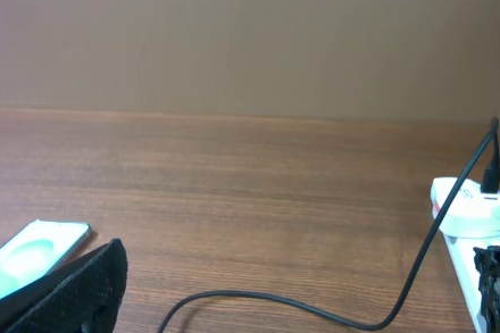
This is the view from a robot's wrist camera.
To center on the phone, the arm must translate left.
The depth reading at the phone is 34.8 centimetres.
